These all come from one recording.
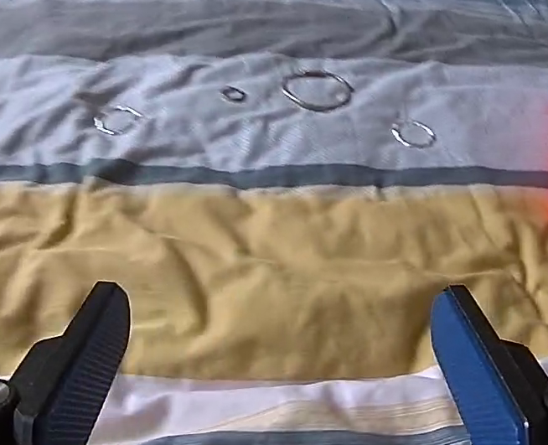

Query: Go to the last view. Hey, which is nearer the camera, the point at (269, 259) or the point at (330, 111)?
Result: The point at (269, 259).
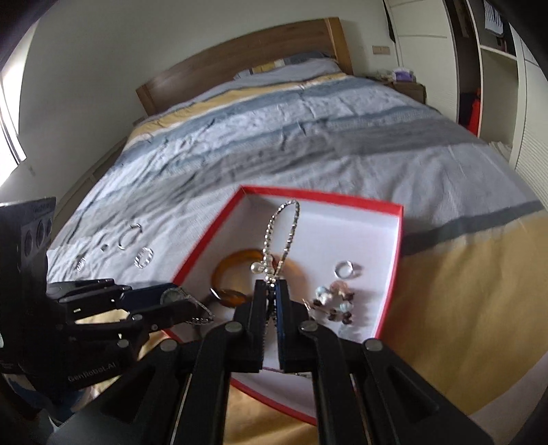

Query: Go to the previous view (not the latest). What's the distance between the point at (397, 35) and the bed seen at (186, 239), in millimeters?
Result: 410 mm.
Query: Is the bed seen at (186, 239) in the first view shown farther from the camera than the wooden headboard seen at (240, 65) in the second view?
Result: No.
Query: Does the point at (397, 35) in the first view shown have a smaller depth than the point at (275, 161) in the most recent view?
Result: No.
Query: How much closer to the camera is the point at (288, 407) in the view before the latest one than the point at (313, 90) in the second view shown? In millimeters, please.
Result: 543 mm.
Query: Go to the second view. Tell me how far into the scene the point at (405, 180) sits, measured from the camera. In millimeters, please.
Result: 251 mm.
